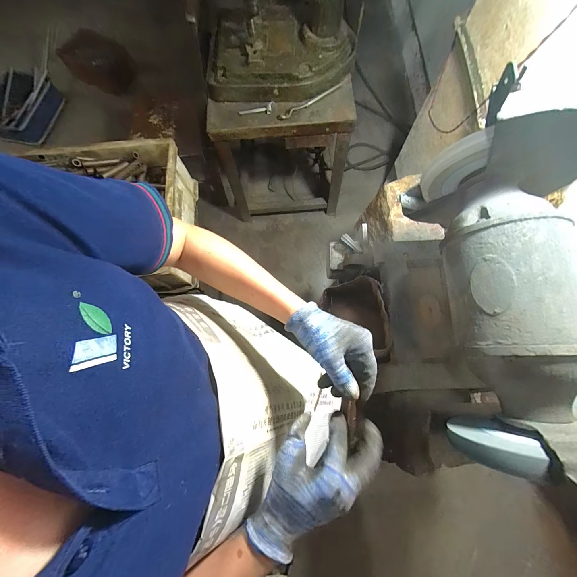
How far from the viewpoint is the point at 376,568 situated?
1.165 meters

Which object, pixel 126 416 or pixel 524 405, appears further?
pixel 524 405

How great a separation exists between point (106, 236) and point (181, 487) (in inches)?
8.52

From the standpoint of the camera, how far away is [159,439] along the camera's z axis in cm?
20.3

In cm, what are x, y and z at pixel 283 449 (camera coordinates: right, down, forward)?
(-0.5, 17.1, 28.2)

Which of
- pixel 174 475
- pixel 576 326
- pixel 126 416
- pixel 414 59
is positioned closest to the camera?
pixel 126 416

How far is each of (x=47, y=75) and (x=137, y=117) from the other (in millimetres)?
817

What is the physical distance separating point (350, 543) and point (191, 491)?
1.482 m

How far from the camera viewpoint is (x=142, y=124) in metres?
1.254

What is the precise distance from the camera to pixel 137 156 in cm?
67.6

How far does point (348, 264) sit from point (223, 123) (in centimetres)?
65.2

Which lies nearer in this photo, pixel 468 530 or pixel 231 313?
pixel 231 313

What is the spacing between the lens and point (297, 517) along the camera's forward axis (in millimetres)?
263

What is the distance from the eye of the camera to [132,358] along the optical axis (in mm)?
194

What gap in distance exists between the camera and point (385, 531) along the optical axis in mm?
1214

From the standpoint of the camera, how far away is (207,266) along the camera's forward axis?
348 millimetres

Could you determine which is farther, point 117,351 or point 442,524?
point 442,524

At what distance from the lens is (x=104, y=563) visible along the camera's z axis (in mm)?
149

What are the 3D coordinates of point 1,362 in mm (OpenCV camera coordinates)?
(-113, 29, 105)

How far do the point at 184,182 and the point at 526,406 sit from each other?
2.710 ft

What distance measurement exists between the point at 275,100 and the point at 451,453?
1149mm

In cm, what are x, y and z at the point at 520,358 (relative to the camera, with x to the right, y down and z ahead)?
(28.3, 8.5, 32.5)

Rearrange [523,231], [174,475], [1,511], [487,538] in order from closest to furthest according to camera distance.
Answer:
[1,511] → [174,475] → [523,231] → [487,538]
